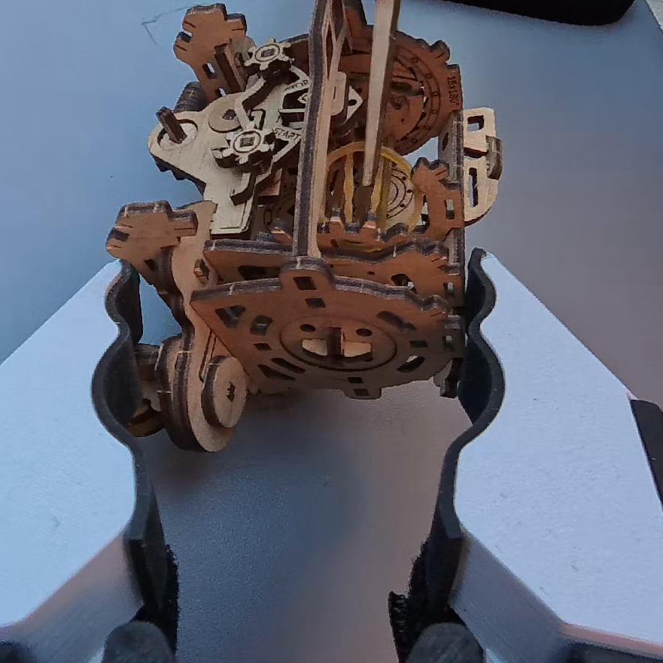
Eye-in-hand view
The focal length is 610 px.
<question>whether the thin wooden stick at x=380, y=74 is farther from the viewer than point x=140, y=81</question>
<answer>No.</answer>
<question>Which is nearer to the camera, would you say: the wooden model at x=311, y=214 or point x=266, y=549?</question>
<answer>The wooden model at x=311, y=214.</answer>
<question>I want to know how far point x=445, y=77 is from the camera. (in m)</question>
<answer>0.150 m.</answer>
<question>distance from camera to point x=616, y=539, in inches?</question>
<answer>2.8 in.</answer>
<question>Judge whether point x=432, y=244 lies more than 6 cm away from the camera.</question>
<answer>Yes.</answer>
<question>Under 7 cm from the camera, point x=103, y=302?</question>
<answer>No.</answer>
